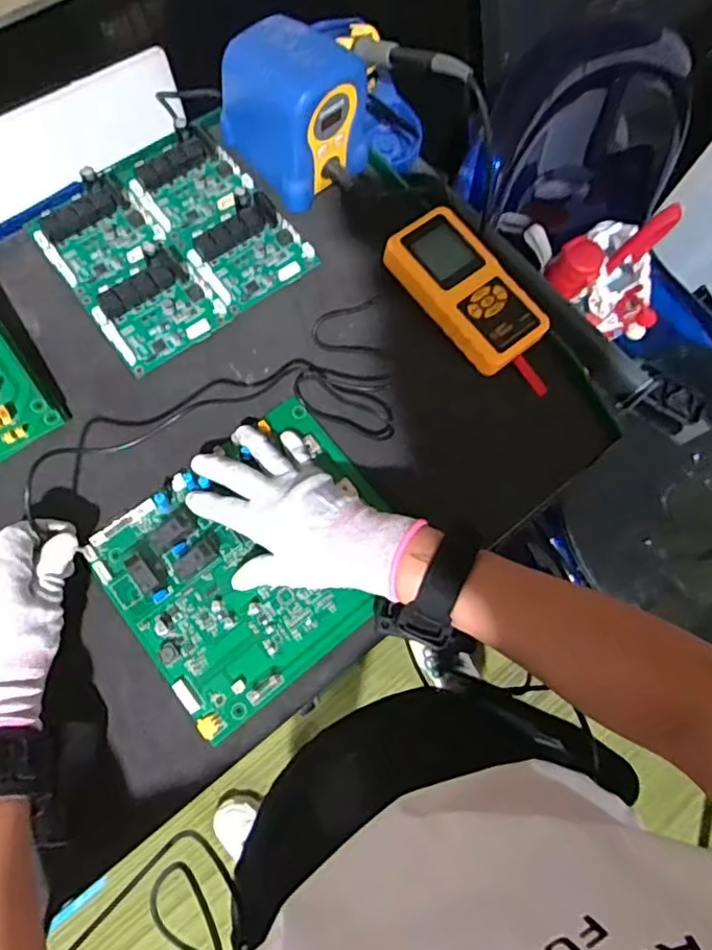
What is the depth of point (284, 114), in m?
0.477
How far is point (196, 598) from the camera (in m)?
0.431
